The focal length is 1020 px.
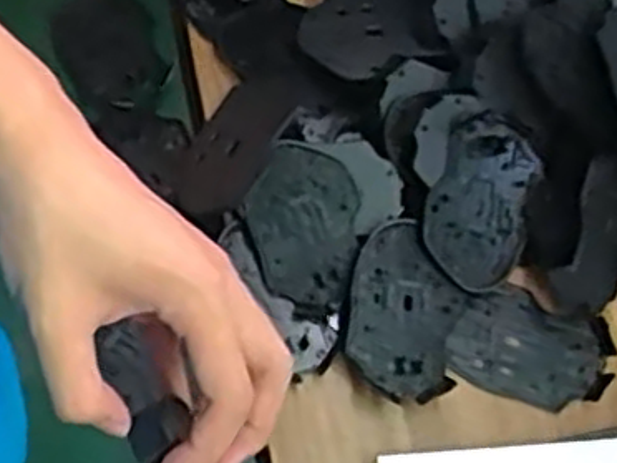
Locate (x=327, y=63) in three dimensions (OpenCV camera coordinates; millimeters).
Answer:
(13, -119, 734)

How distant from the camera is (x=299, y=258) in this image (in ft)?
2.303

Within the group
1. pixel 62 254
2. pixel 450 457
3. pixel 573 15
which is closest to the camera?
pixel 62 254

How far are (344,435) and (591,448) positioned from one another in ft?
0.511

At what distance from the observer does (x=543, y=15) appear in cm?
71.4

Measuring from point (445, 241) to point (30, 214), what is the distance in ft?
1.274

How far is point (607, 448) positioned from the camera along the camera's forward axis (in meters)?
0.675

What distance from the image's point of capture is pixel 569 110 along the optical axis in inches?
28.38

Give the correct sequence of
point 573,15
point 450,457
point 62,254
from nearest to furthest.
point 62,254 → point 450,457 → point 573,15

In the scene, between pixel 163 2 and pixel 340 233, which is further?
pixel 163 2

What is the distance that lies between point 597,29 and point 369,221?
0.207m

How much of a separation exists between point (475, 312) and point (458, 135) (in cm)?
12.2

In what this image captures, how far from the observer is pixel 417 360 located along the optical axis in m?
0.674

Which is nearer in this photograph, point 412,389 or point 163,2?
point 412,389

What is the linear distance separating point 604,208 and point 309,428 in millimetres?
253

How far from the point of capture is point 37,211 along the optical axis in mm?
362

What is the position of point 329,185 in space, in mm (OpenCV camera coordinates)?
(14, -32, 702)

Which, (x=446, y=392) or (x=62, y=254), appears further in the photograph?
(x=446, y=392)

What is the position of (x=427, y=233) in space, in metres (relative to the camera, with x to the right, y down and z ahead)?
(0.079, 0.001, 0.700)

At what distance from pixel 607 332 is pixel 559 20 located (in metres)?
0.216

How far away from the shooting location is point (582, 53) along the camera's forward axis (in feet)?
2.369

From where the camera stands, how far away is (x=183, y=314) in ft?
1.210

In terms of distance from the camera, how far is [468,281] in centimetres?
70.3
